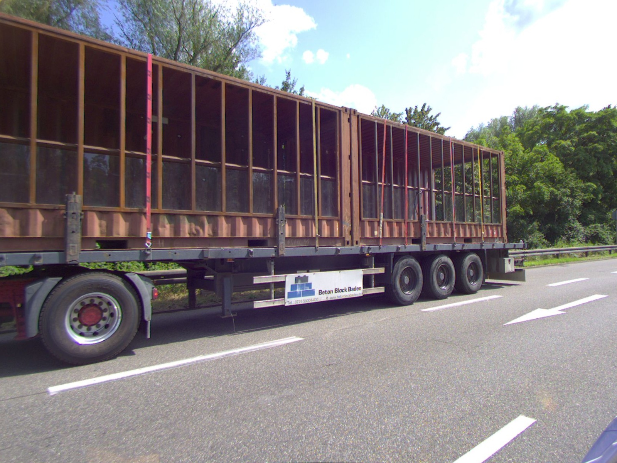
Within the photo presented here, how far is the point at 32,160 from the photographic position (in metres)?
6.41

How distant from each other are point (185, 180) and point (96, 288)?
11.6 feet

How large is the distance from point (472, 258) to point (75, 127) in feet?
29.8

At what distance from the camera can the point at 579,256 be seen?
21746 mm

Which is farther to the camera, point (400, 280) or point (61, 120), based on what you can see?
point (400, 280)

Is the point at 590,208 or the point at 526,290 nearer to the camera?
the point at 526,290

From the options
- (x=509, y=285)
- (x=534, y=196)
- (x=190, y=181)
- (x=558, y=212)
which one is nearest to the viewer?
(x=190, y=181)

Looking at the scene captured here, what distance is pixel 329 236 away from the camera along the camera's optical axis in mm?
7008

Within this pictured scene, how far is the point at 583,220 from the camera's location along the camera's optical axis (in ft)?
114

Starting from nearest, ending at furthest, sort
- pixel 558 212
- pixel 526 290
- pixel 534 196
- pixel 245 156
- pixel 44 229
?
pixel 44 229 → pixel 245 156 → pixel 526 290 → pixel 534 196 → pixel 558 212

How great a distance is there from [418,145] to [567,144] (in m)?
31.8

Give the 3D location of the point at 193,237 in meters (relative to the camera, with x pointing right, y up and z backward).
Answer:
(-1.64, -0.09, -5.55)

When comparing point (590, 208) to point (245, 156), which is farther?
point (590, 208)

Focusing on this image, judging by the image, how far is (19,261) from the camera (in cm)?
428

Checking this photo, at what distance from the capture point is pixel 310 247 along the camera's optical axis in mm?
6603

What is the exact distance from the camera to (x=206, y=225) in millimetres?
5611

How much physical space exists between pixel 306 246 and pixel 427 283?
3524 millimetres

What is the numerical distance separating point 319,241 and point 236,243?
1600mm

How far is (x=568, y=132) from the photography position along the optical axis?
121 feet

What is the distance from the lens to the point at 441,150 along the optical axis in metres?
11.0

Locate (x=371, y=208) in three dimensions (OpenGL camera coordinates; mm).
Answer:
(1808, 638, -10899)

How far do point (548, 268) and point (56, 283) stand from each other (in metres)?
18.4

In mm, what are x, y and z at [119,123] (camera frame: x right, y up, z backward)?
(-3479, 1917, -7177)
